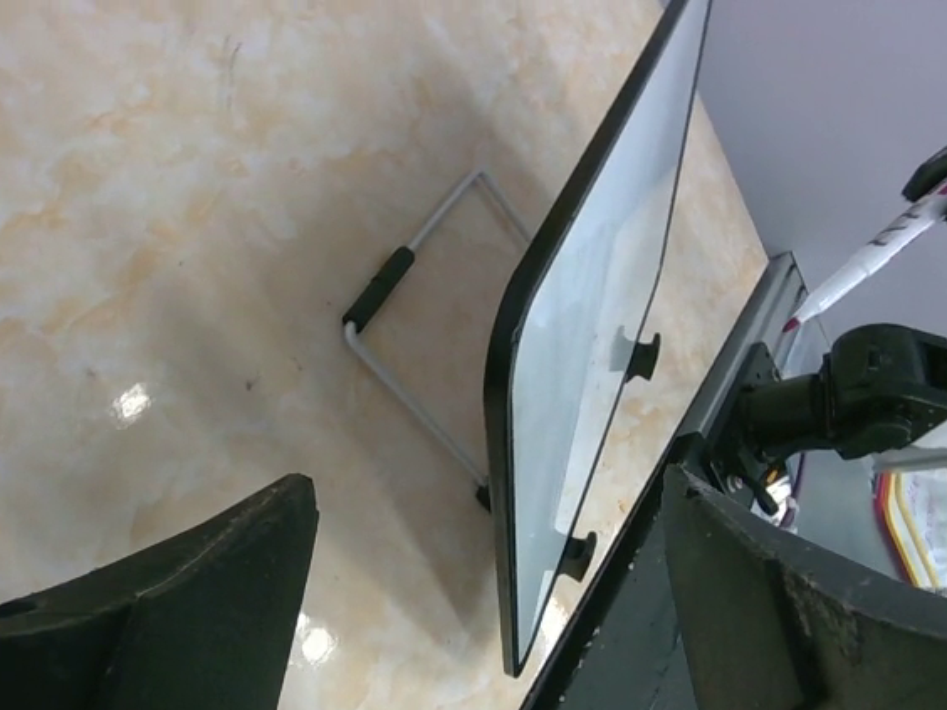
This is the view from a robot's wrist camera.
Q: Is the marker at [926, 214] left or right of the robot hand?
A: right
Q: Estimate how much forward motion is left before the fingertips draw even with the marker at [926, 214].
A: It's 126 mm.
